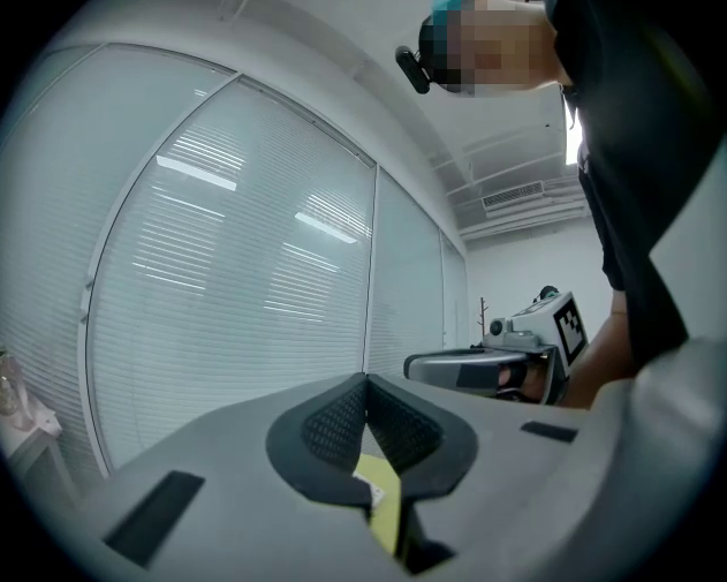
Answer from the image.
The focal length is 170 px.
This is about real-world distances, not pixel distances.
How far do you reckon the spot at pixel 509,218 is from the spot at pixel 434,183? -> 50.1 in
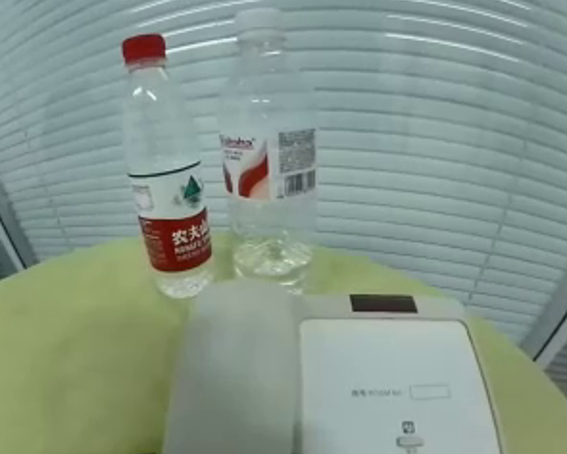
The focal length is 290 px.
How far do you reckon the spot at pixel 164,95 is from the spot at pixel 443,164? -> 12.9 in
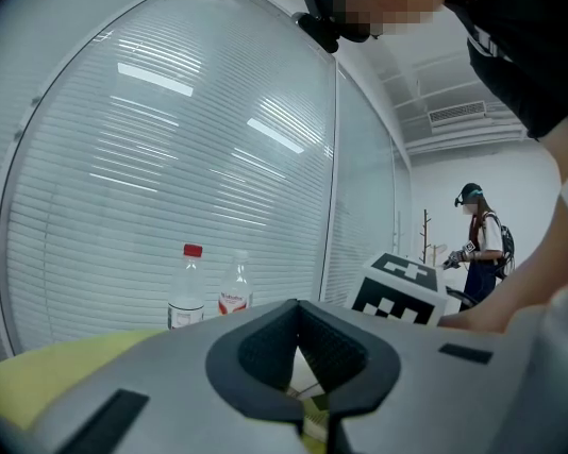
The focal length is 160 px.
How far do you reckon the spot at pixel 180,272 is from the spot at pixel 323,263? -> 23.5 in
